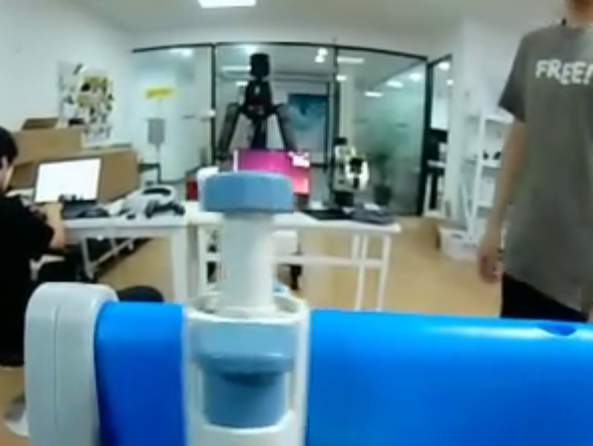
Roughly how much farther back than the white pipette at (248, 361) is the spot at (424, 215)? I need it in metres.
5.51 metres
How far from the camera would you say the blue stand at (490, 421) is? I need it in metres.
0.10 metres
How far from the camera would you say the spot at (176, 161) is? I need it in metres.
5.59 metres
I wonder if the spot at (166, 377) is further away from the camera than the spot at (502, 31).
No
